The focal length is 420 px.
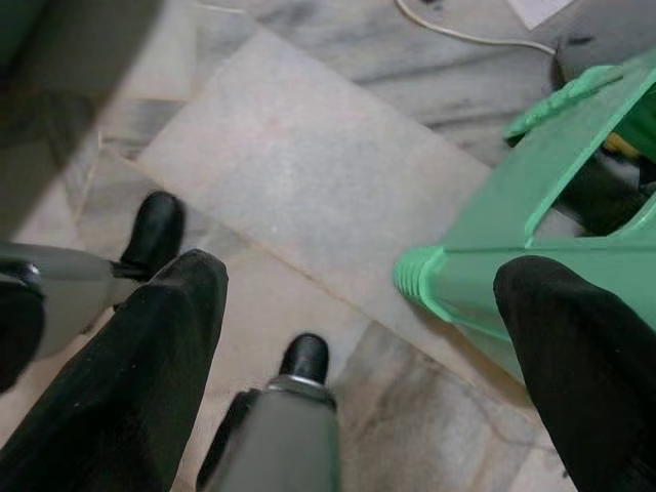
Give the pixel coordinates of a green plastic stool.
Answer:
[486,279]

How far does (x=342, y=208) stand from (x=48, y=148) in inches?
18.34

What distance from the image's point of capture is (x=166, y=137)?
25.40 inches

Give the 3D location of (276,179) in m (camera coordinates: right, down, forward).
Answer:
(-0.081, -0.096, 0.649)

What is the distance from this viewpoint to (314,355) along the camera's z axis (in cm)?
61.3

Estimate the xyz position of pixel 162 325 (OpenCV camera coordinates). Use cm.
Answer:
(-2.7, 1.4, 6.8)

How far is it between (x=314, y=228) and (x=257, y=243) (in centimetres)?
9.1

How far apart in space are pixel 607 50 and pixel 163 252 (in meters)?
0.689

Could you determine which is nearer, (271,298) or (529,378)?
(529,378)

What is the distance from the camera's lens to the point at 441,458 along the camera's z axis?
0.631 metres

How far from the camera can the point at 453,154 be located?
0.654 metres

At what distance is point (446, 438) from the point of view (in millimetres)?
633

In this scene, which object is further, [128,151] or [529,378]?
[128,151]

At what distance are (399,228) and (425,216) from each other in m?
0.045

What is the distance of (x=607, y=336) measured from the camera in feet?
0.211

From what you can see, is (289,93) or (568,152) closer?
(568,152)

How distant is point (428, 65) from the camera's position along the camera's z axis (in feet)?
2.162

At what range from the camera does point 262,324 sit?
25.27 inches
